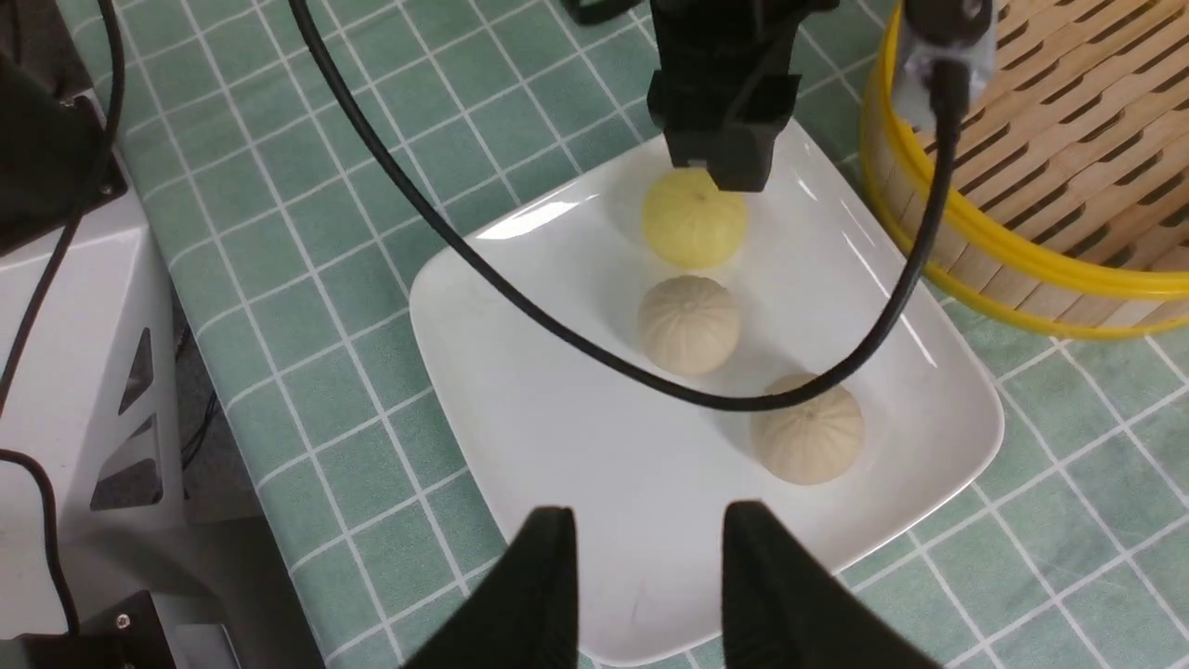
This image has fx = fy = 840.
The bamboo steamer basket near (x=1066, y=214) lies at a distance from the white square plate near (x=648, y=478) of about 25.1 cm.
